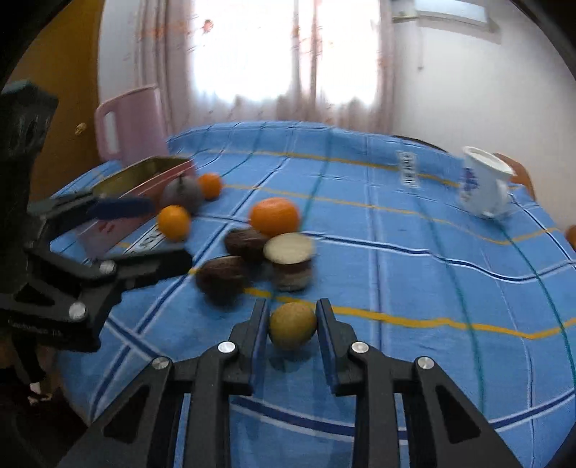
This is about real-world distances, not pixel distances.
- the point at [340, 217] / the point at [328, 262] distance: 74 mm
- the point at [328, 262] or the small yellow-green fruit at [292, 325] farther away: the point at [328, 262]
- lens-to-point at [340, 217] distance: 236 mm
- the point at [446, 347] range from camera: 109 mm
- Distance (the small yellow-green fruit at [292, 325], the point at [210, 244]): 131 mm
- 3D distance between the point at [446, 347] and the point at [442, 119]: 2513 mm
